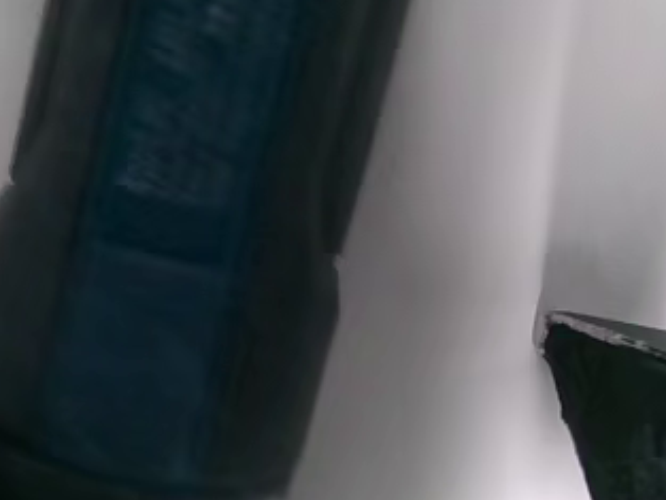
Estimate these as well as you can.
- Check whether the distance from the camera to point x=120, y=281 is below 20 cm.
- yes
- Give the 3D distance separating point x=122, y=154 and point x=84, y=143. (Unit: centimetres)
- My estimate is 0.4 cm.
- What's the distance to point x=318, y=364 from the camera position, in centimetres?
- Approximately 8.2 cm.
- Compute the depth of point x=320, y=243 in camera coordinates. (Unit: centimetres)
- It's 7.9 cm away.
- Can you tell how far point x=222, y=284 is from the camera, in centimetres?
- 7.4 cm.
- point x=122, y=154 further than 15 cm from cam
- no
